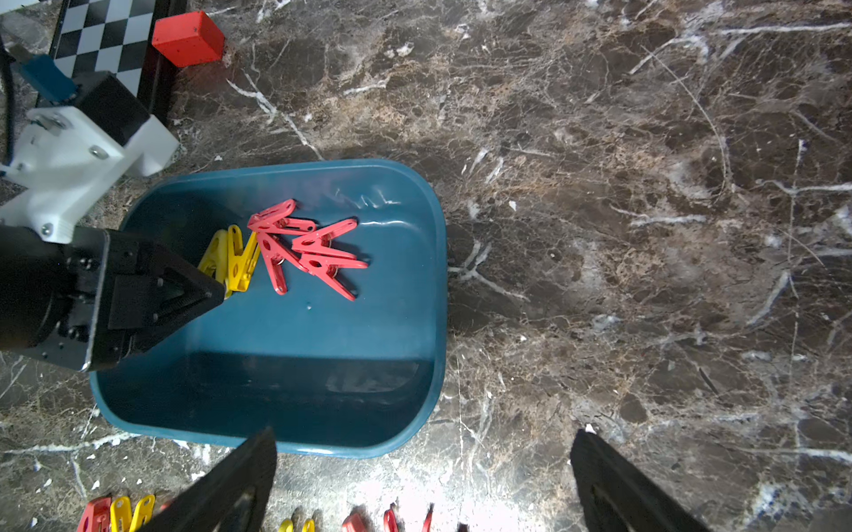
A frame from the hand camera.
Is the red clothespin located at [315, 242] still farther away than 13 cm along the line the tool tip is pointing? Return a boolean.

true

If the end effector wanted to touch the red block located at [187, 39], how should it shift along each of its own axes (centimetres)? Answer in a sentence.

The arm brings its fingertips to the red block located at [187, 39] by translating the gripper 24.0 cm left, 15.1 cm up and 30.5 cm forward.

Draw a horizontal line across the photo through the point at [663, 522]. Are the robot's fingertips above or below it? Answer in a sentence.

The robot's fingertips appear above the point at [663, 522] in the photo.

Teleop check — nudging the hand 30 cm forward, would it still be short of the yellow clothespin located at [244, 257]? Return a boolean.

false

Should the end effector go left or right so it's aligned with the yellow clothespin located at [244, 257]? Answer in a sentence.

To reach the yellow clothespin located at [244, 257], the hand has to go left.

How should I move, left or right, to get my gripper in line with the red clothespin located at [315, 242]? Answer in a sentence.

To grasp the red clothespin located at [315, 242], the jaws have to slide left.

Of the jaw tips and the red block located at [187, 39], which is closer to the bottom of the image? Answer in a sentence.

The jaw tips are nearer the bottom of the image than the red block located at [187, 39].

